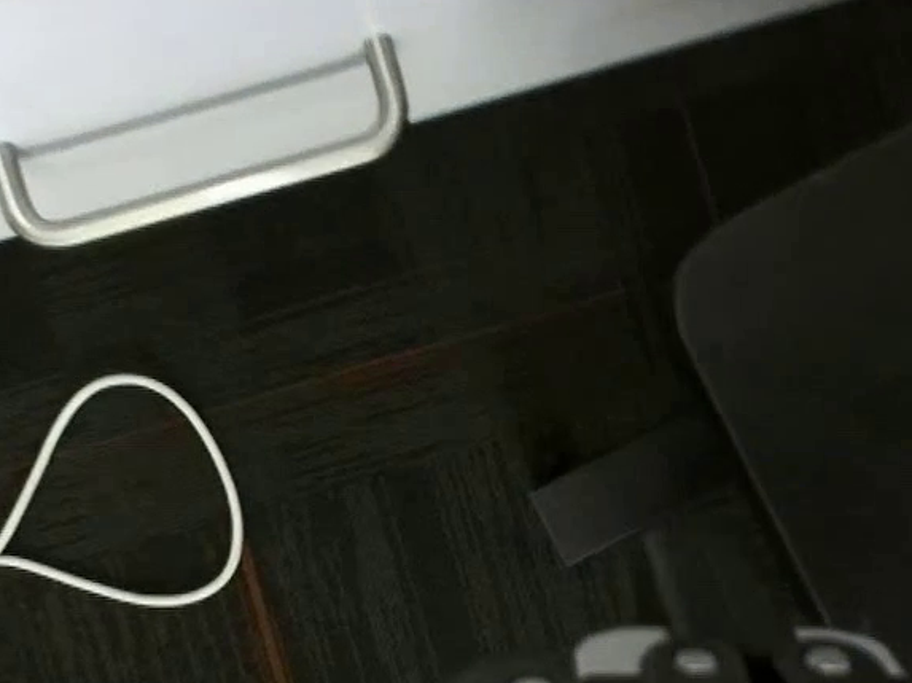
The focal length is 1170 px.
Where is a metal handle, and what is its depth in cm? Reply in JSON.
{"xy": [54, 233], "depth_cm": 29.3}
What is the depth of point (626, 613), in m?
1.005
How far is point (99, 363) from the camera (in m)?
0.994
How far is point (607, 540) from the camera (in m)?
0.961
